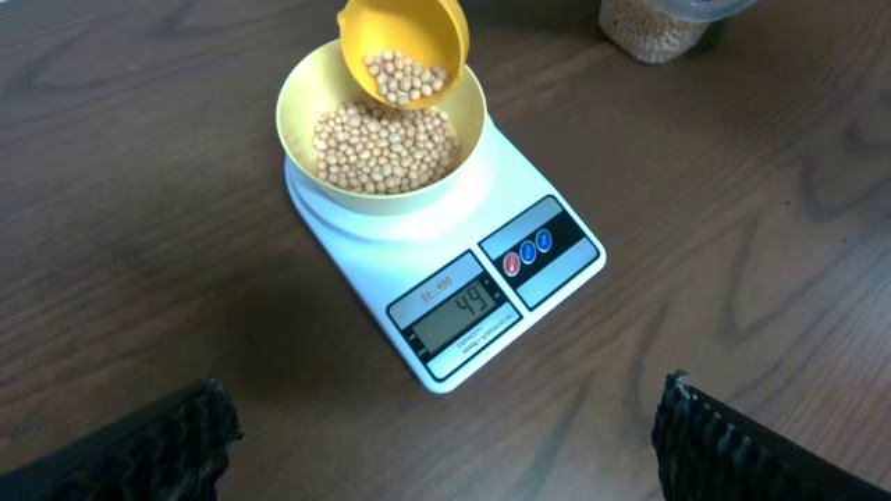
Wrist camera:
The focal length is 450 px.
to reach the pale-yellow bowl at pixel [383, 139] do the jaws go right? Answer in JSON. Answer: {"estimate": false}
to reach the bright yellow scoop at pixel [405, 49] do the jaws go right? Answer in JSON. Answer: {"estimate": false}
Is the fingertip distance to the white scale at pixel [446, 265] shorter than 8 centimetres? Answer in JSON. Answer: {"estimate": false}
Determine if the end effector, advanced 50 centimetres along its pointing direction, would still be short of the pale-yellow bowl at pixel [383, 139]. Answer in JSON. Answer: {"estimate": false}
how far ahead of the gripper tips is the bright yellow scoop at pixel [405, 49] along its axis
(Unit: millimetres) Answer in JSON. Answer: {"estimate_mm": 220}
